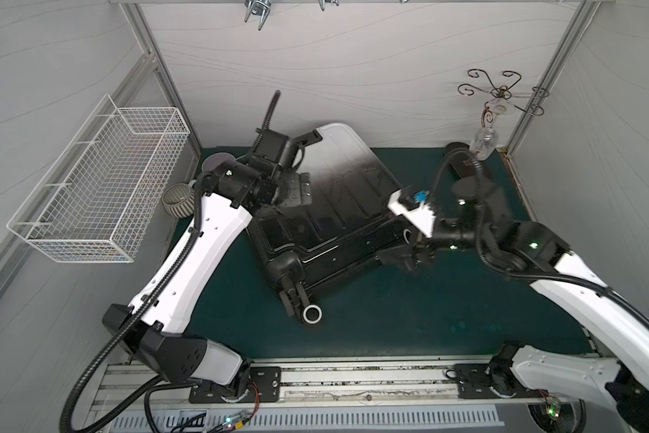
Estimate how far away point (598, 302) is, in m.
0.427
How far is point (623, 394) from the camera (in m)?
0.451
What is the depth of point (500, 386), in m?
0.671
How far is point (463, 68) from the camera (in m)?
1.024
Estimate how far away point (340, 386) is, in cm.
75.8
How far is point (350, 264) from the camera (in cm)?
80.1
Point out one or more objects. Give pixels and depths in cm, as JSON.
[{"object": "black metal jewelry stand", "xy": [461, 160], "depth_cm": 118.5}, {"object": "white wire basket", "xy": [113, 181], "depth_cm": 73.2}, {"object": "aluminium base rail", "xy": [299, 381], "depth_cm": 76.7}]
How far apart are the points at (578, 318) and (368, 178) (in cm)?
52.0
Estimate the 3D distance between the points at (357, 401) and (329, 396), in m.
0.064
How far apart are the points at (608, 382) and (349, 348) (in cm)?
50.9
